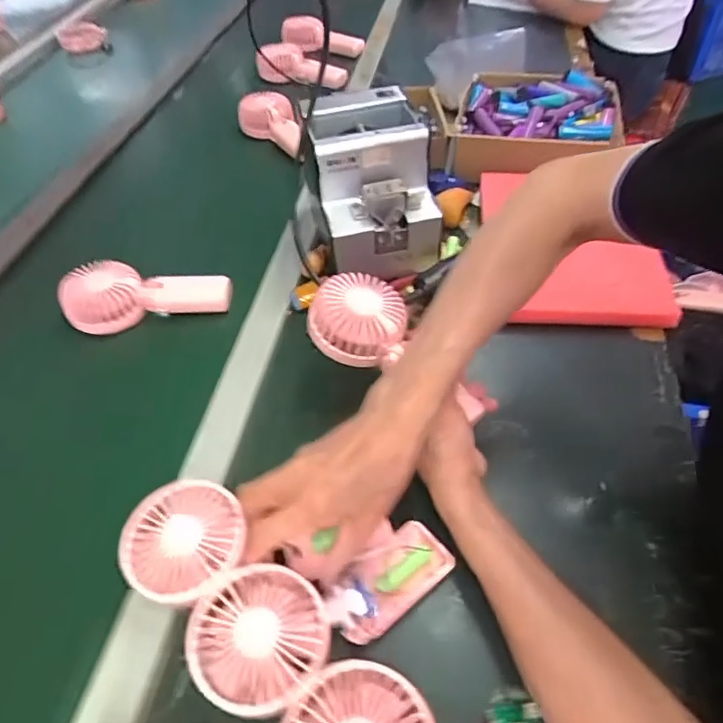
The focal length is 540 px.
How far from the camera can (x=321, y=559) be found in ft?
1.351

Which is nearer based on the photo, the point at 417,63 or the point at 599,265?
the point at 599,265

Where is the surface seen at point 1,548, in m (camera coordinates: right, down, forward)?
(-0.445, 0.231, 0.672)

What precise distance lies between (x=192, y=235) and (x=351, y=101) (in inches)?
15.56

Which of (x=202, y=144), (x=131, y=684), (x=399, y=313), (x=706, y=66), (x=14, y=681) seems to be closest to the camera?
(x=131, y=684)

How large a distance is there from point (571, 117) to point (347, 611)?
68.1cm

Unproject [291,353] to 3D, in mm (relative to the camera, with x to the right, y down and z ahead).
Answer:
(-72, -8, 565)

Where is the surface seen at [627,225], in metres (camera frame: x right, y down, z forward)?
(0.181, -0.093, 0.371)

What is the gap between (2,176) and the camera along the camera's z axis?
964mm

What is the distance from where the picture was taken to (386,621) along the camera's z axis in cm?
38.3

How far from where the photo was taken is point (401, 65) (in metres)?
1.080

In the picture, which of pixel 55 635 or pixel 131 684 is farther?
pixel 55 635

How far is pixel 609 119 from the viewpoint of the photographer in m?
0.713

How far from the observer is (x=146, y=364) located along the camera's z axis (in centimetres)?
71.9

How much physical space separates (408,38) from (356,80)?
154 mm

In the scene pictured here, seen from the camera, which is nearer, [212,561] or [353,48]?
[212,561]

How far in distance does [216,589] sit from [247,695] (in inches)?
2.76

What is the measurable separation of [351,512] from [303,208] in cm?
49.2

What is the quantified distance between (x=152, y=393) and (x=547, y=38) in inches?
37.75

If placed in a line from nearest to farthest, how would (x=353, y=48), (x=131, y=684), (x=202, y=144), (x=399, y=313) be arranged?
(x=131, y=684)
(x=399, y=313)
(x=202, y=144)
(x=353, y=48)

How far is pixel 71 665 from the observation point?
2.196 ft

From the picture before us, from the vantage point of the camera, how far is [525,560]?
372 millimetres

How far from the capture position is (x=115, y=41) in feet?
3.778
